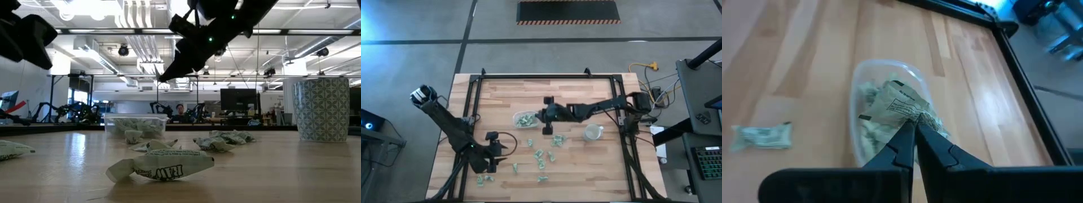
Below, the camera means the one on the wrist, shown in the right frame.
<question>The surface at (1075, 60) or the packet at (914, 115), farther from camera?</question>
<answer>The surface at (1075, 60).</answer>
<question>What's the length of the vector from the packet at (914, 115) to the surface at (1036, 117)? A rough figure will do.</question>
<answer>~35cm.</answer>
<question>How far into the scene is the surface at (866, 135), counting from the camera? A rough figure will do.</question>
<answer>~19cm.</answer>
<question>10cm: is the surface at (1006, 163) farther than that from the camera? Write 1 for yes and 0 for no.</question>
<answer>1</answer>
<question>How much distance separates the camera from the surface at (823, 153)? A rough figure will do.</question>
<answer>~20cm.</answer>
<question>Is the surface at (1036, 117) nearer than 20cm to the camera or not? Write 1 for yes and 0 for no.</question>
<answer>0</answer>
